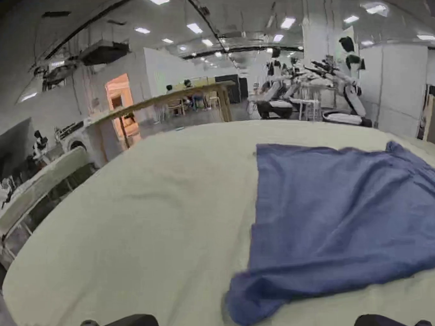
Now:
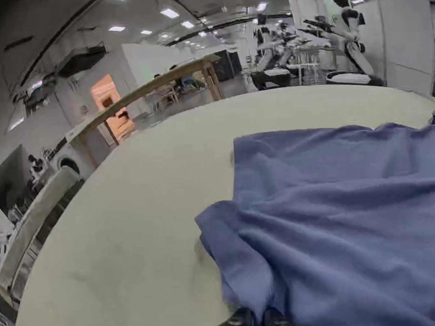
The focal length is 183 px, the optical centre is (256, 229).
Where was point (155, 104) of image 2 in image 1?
[163, 113]
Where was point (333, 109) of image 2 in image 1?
[318, 138]
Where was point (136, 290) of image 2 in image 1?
[204, 194]
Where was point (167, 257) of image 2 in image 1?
[224, 183]
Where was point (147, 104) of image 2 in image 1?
[154, 112]
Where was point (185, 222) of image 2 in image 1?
[232, 173]
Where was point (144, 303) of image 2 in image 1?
[211, 197]
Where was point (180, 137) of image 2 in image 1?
[211, 139]
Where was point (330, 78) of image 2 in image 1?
[326, 117]
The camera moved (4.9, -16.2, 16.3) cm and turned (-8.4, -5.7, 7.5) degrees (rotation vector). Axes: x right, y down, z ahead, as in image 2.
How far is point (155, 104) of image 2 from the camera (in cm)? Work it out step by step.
Match in image 1: (163, 113)
Lens distortion: too large to triangulate
Depth ≈ 460.3 cm
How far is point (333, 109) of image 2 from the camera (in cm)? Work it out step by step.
Match in image 1: (318, 138)
Lens distortion: too large to triangulate
Depth ≈ 35.4 cm
